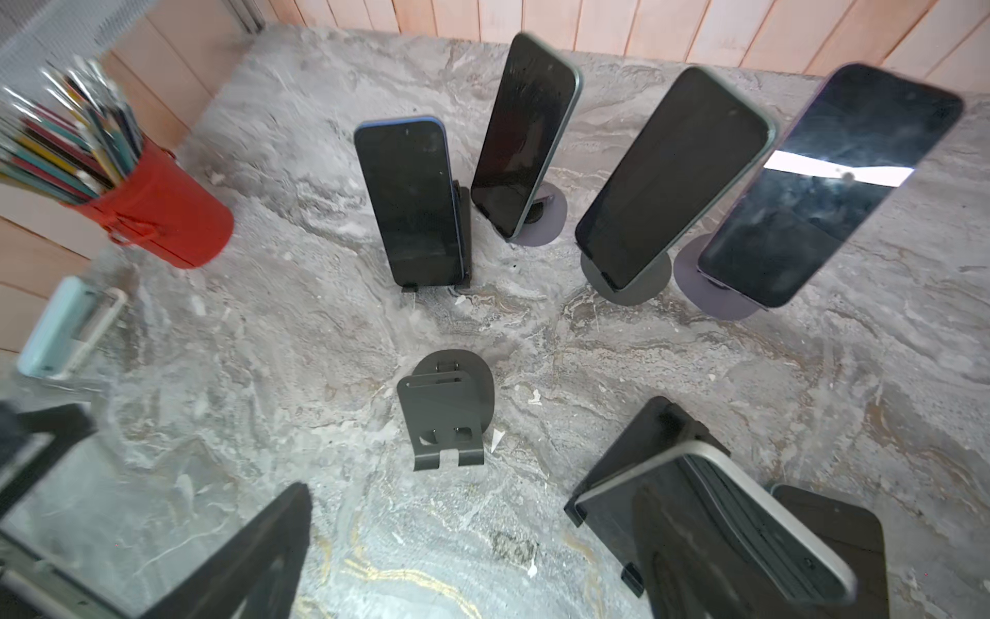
With 12 o'clock as straight ahead, which is closer to the direction of the dark phone for a viewer in front of the camera looking back at it: 9 o'clock or 3 o'clock?
9 o'clock

Pushed sideways the long way to the frame's border, which border does the dark phone hit, left or right?
Left

